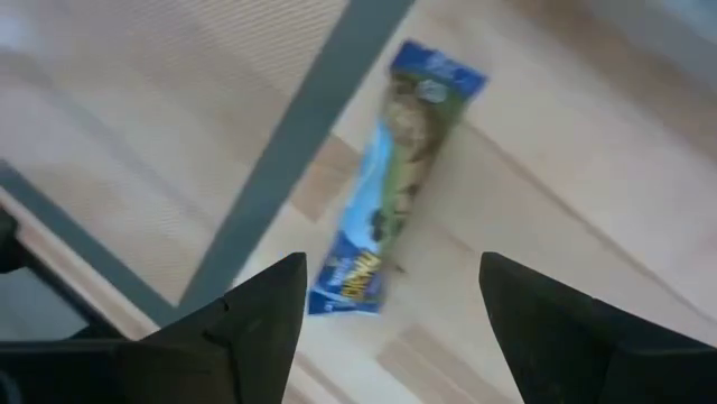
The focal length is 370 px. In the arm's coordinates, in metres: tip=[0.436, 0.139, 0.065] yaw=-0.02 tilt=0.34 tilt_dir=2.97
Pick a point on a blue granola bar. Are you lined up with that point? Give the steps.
Blue granola bar: pixel (394, 181)
Spot straight below the gripper: (430, 200)
Gap right in the image ≈ -0.013 m
Gap up in the image ≈ 0.013 m
Image right, in the arm's axes = (cos(yaw), sin(yaw)) = (cos(-0.02), sin(-0.02)) = (1.000, -0.020)
Image up, in the arm's axes = (-sin(yaw), cos(yaw)) = (0.020, 1.000)
Move = gap right × image right + gap up × image up = -0.013 × (1.000, -0.020) + 0.013 × (0.020, 1.000) = (-0.013, 0.013) m
Goal = tip + move = (0.436, 0.139) + (-0.013, 0.013) = (0.423, 0.152) m
Length of the move = √((-0.013)² + 0.013²) = 0.018 m
Lined up (within 0.02 m)? 0.018 < 0.02, so yes
